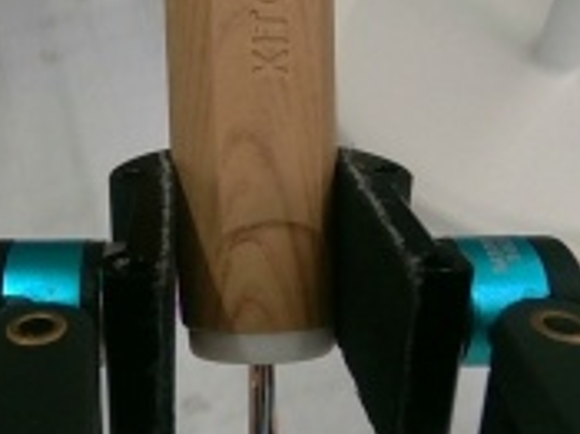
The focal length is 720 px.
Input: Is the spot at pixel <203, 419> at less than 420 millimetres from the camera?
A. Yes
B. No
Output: A.
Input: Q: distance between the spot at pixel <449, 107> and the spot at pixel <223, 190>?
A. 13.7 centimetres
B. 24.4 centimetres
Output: B.
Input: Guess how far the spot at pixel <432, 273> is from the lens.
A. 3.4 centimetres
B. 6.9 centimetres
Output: B.
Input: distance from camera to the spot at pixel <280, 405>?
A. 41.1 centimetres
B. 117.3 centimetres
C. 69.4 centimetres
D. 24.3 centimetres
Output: D.
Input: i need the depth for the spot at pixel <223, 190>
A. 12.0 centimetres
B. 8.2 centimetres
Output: B.
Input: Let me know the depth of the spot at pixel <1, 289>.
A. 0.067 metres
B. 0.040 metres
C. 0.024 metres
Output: A.
